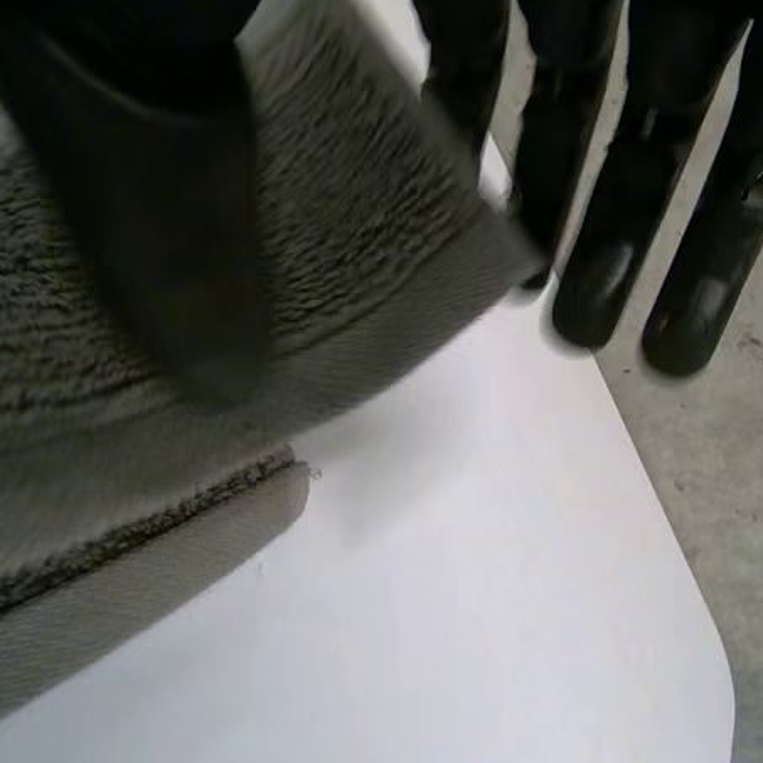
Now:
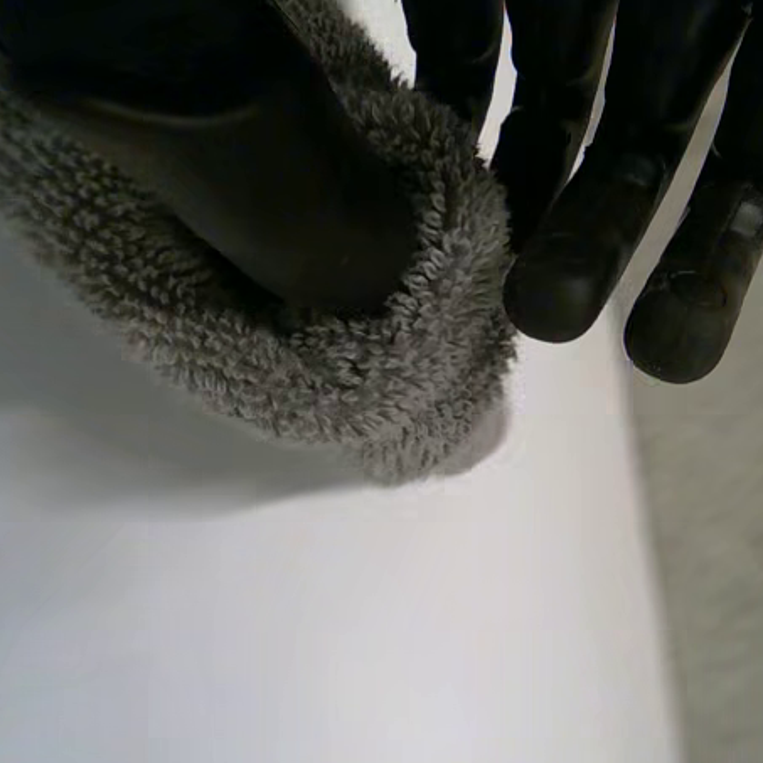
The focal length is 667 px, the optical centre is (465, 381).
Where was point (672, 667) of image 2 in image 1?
[682, 538]
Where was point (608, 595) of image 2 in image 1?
[556, 455]
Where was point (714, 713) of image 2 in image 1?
[749, 578]
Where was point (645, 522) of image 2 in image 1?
[597, 367]
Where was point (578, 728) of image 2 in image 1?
[539, 641]
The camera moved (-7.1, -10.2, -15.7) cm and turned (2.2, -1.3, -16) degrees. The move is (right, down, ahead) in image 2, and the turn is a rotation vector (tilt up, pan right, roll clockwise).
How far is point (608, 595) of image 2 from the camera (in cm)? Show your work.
Match in image 1: (556, 455)
Lens distortion: small
With the camera's turn undone = (556, 455) rotated by (-2.2, 1.3, 16) degrees = (544, 506)
Parallax in y = 506 - 595 = -89 px
Pixels from centre = 506 - 381 = 125 px
Depth = (focal length * move down - pixels from centre * move ahead) / parallax = (667 * (-10.2) - 125 * (-15.7)) / (-89) = (-6803.4 - (-1962.5)) / (-89) = -4840.9 / (-89) = 54.4 cm
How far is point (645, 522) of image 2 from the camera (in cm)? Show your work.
Match in image 1: (597, 367)
Lens distortion: small
With the camera's turn undone = (597, 367) rotated by (-2.2, 1.3, 16) degrees = (608, 432)
Parallax in y = 432 - 522 = -90 px
Pixels from centre = 432 - 381 = 51 px
Depth = (focal length * move down - pixels from centre * move ahead) / parallax = (667 * (-10.2) - 51 * (-15.7)) / (-90) = (-6803.4 - (-800.7)) / (-90) = -6002.7 / (-90) = 66.7 cm
